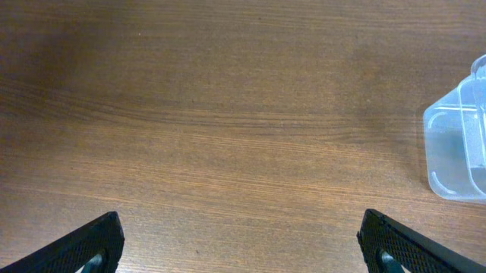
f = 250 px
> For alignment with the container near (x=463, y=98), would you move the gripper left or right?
right
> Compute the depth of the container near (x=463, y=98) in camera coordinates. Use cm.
23.4 cm
